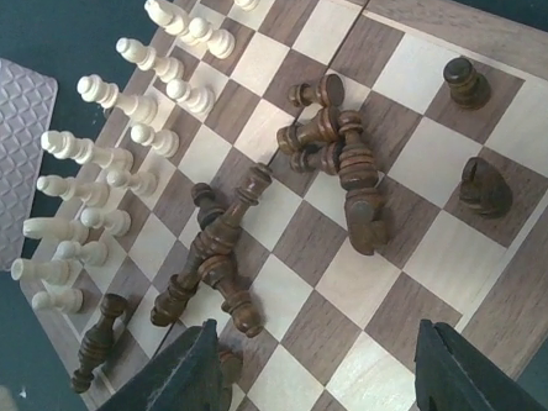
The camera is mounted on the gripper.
please estimate depth for pixel 393,85
Roughly is fine. Reply in plain English. 217 mm from the camera.
please estimate depth for pixel 431,75
Roughly is fine. Reply in plain English. 207 mm from the camera.
please estimate depth for pixel 502,21
Roughly is fine. Reply in plain English. 193 mm from the camera.
please estimate depth for pixel 12,206
Roughly is fine. Reply in plain English. 404 mm from the camera.
